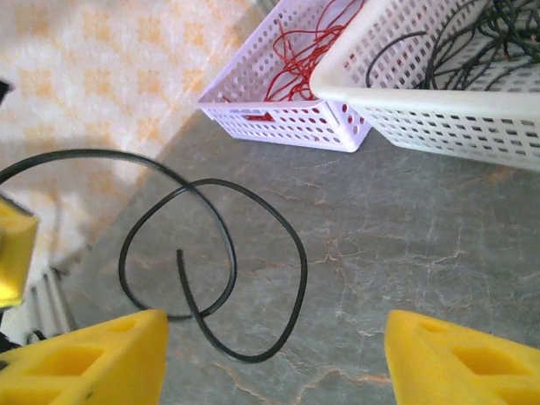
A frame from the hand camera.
<question>Is point (403, 341) farther from the camera than point (423, 109)? Answer yes or no.</question>
<answer>no</answer>
